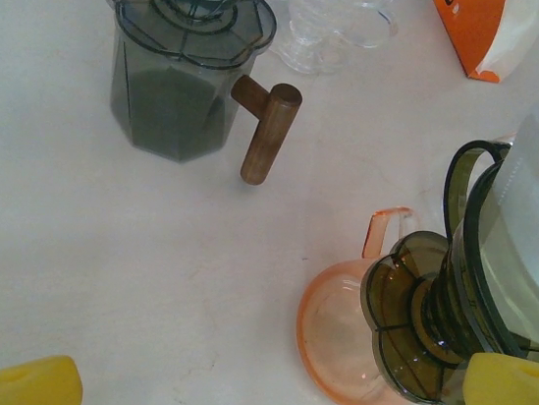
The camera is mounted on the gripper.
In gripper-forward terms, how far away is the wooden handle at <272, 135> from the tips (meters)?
0.171
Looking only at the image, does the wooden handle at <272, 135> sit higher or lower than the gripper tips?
higher
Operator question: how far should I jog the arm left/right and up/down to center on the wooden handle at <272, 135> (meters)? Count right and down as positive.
0.001, -0.022
